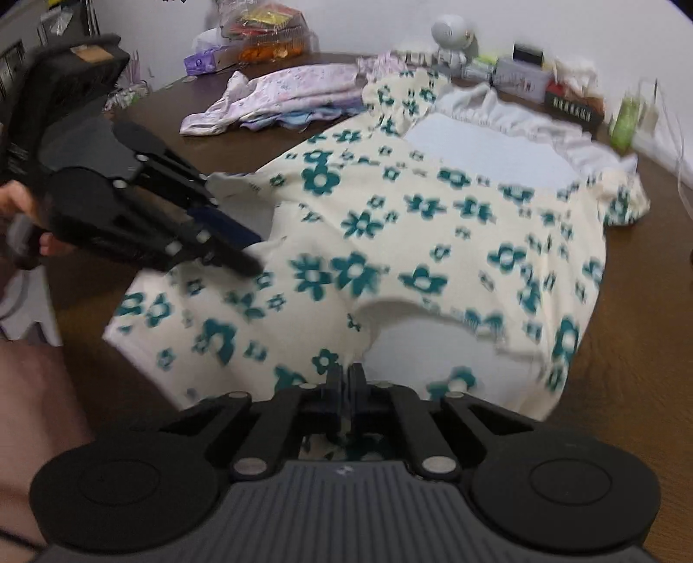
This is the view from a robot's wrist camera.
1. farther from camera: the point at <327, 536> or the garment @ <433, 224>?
The garment @ <433, 224>.
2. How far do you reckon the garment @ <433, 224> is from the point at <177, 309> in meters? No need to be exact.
0.18 m.
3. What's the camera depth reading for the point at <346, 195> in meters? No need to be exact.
0.26 m.
